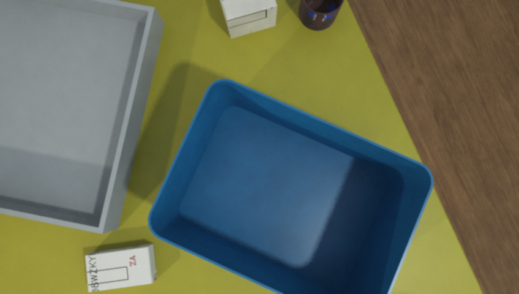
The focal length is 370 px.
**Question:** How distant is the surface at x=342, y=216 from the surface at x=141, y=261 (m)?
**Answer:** 0.218

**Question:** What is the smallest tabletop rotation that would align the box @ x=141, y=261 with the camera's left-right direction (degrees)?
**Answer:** 8

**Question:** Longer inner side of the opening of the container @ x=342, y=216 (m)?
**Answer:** 0.198

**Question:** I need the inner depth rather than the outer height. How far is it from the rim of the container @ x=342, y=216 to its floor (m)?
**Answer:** 0.106

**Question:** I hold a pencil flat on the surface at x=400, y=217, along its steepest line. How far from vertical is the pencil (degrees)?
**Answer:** 0

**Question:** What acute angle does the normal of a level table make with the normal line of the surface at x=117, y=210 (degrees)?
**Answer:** 90

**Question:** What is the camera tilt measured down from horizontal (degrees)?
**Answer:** 85

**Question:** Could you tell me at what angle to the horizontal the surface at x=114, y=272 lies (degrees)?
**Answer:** 0

